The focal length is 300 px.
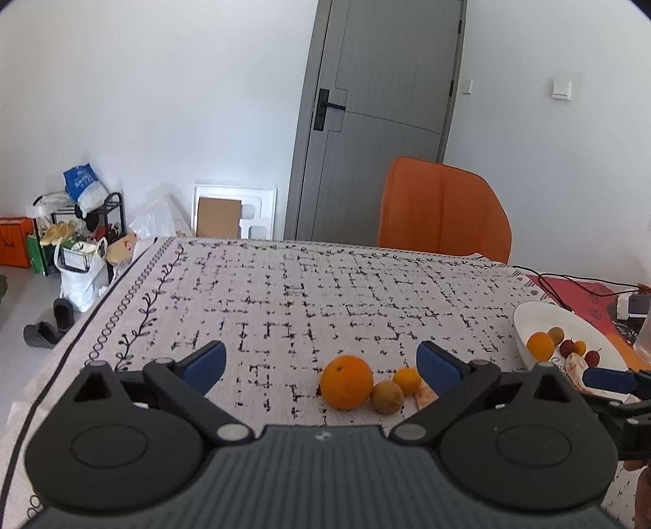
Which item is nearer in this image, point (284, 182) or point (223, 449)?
point (223, 449)

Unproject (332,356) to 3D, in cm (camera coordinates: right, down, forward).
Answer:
(0.9, 7.6, 26.6)

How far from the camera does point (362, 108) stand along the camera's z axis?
146.8 centimetres

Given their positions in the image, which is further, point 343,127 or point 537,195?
point 343,127

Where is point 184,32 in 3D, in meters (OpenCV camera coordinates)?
(-0.738, -1.279, 1.105)

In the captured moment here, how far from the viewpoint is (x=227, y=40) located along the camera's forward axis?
1184 millimetres

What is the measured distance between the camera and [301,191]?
64.44 inches

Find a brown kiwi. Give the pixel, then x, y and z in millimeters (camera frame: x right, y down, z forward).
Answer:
[387, 398], at (49, 96, 211)

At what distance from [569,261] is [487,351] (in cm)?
86.0

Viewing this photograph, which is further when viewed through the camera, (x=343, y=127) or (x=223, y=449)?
(x=343, y=127)

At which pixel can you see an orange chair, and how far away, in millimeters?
(444, 212), 812 millimeters

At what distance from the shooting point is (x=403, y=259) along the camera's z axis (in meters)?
0.495

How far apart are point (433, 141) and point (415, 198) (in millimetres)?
1136

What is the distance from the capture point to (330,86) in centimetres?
138.4

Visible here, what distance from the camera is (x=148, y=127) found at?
4.352ft

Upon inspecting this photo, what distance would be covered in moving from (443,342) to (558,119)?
1124 millimetres

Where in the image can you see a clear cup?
(645, 342)

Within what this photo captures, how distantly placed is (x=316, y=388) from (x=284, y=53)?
1.622 m

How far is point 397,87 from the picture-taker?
142.7 centimetres

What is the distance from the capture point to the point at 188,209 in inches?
62.46
